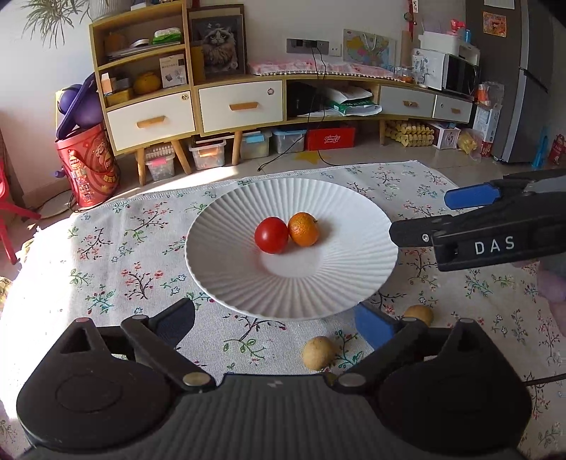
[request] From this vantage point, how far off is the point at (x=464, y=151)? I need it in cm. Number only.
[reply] 145.6
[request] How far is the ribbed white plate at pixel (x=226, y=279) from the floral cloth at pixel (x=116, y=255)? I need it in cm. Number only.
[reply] 16.6
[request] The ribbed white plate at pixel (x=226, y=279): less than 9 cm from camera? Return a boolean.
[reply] False
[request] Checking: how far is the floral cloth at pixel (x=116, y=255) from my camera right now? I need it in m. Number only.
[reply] 0.285
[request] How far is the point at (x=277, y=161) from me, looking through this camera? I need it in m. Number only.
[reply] 1.208
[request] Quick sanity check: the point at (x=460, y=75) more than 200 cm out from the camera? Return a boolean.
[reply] False
